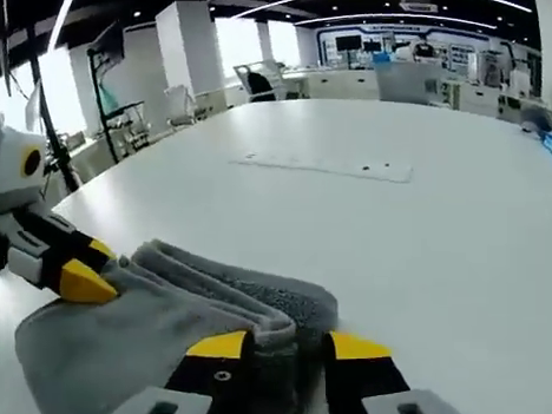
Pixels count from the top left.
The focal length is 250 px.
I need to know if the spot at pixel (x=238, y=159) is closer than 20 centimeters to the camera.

no

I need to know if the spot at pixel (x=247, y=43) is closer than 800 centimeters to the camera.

yes

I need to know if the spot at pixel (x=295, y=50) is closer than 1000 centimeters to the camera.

yes

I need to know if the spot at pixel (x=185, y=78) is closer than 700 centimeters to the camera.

yes

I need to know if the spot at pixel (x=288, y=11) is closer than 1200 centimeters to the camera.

yes

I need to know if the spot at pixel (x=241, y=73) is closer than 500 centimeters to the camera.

yes

